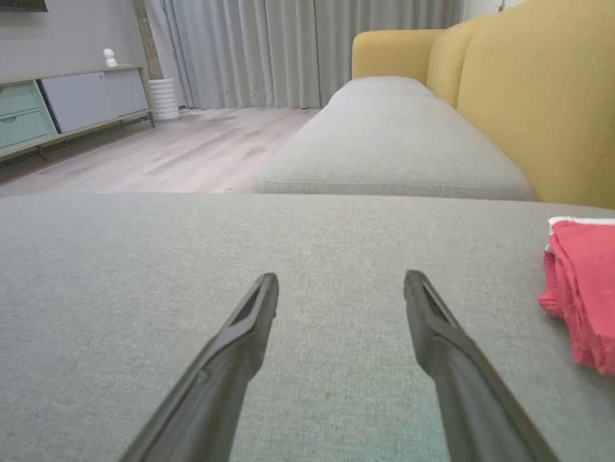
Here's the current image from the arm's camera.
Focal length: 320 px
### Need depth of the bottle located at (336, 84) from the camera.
I can't find the bottle in this picture.

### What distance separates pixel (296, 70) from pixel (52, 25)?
203 centimetres.

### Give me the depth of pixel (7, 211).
46 centimetres.

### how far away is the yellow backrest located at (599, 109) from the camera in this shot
44 centimetres.

